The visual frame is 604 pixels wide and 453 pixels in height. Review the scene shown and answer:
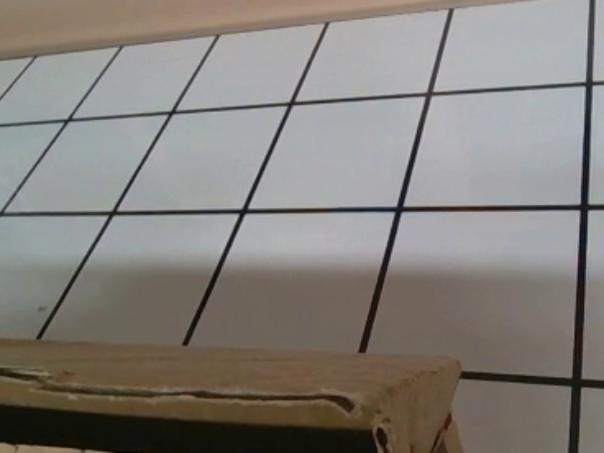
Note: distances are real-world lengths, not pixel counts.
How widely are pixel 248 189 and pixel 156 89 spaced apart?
168mm

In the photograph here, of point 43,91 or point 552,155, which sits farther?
point 43,91

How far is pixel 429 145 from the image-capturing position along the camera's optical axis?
387mm

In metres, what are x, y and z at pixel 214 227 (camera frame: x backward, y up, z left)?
(-0.405, -0.001, 0.052)

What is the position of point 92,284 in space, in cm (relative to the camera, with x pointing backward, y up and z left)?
(-40.9, -3.6, 12.5)

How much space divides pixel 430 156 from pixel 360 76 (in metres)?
0.106

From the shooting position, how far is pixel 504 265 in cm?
31.1

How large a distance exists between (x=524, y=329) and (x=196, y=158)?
0.860 feet

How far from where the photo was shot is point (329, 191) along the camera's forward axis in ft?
1.283

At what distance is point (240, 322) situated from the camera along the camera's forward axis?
1.139 ft

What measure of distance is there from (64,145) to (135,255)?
16.0cm

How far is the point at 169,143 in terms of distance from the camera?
0.482m

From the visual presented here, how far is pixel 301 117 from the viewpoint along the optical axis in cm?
44.9

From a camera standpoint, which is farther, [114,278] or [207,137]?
[207,137]

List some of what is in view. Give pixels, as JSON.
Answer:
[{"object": "box", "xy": [161, 396]}]

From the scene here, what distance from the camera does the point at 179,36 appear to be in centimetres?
58.7

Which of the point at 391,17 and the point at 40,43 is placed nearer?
the point at 391,17

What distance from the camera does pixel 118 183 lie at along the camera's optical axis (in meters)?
0.471
